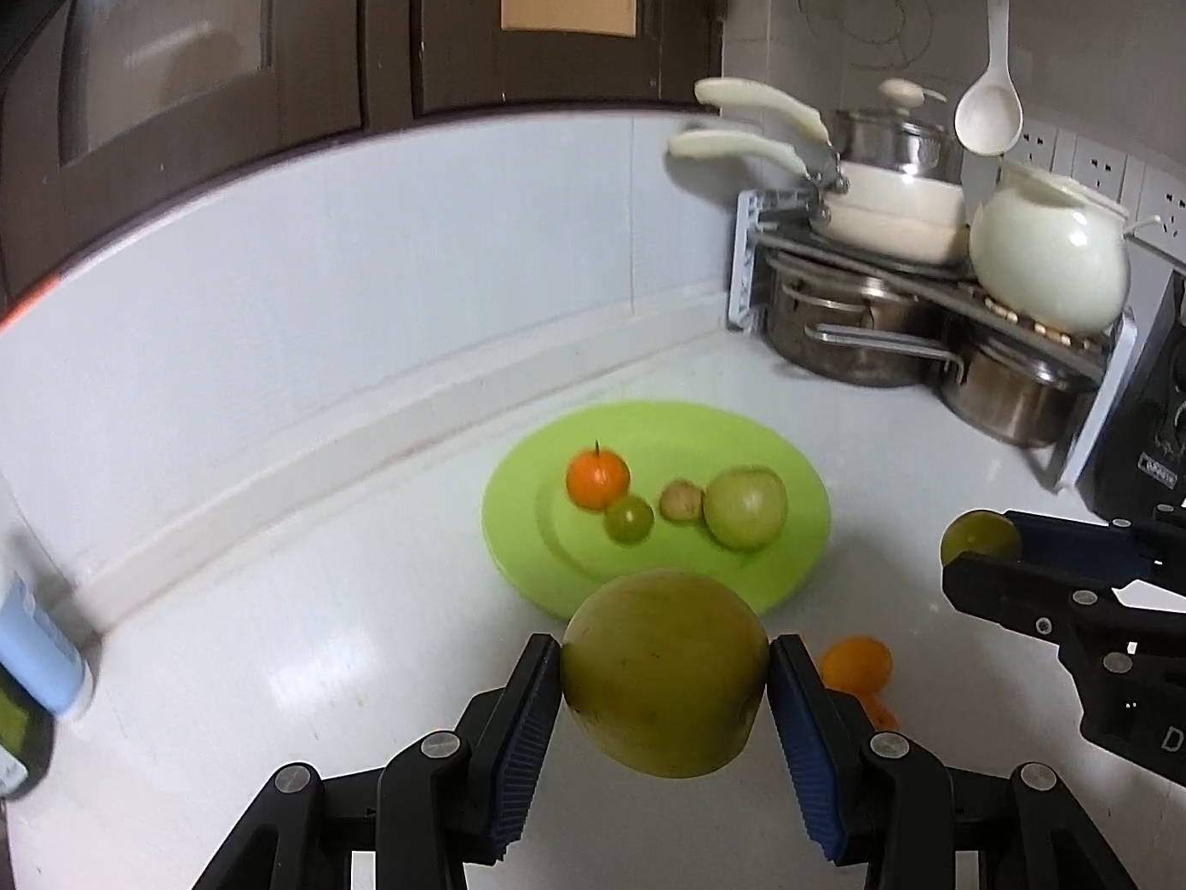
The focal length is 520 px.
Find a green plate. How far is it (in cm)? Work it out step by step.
Pixel: (553, 551)
Edge pixels: (482, 512), (828, 504)
Apparent size = √((828 - 482)² + (512 - 504)²) = 346 px
Physical size ≈ 21.9 cm
Distance from the camera = focal length · physical size / apparent size = 520 · 21.9 / 346 = 32.9 cm
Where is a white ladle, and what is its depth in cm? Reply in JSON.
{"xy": [989, 119], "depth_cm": 31.5}
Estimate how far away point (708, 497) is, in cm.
29.9
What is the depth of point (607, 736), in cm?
10.1
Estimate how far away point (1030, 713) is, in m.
0.226
